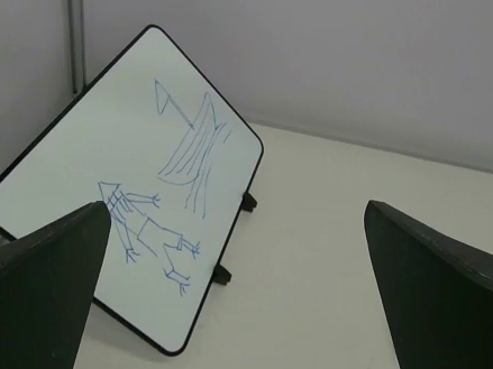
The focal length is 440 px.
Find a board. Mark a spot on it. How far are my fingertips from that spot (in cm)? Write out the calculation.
Where the fingertips would meet: pixel (235, 209), depth ≈ 14.9 cm
Board: pixel (149, 143), depth ≈ 61.7 cm
Ahead = object depth - fingertip depth = 61.7 - 14.9 = 46.8 cm
Right of the fingertips ≈ -12.5 cm
Down from the fingertips ≈ -3.9 cm
Straight-line distance = sqrt(ahead^2 + right^2 + down^2) = sqrt(46.8^2 + (-12.5)^2 + (-3.9)^2) = 48.6 cm
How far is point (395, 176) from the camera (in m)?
0.897
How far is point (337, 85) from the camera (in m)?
0.876
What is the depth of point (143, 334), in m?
0.514
